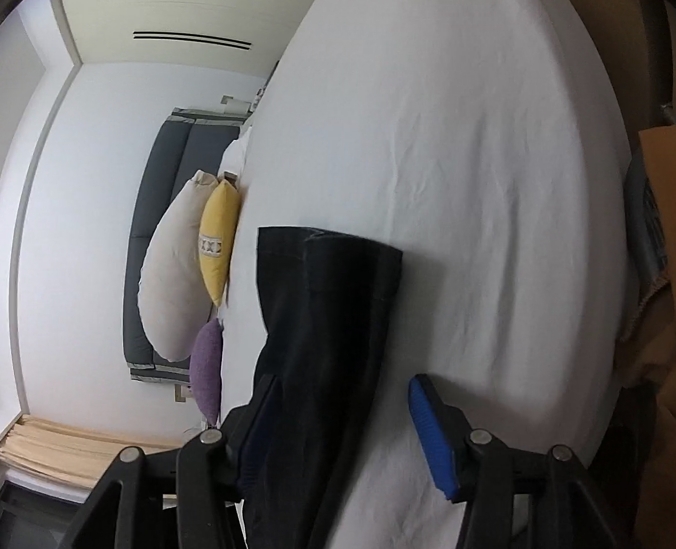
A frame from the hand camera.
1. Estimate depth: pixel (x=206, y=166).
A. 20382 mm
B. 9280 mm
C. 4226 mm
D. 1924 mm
D
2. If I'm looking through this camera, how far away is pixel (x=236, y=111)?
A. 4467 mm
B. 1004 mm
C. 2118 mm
C
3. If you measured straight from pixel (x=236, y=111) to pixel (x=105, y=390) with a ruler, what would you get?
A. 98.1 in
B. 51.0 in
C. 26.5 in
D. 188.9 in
A
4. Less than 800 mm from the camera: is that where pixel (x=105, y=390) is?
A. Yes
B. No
B
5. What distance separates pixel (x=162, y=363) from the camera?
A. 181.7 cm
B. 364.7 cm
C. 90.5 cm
A
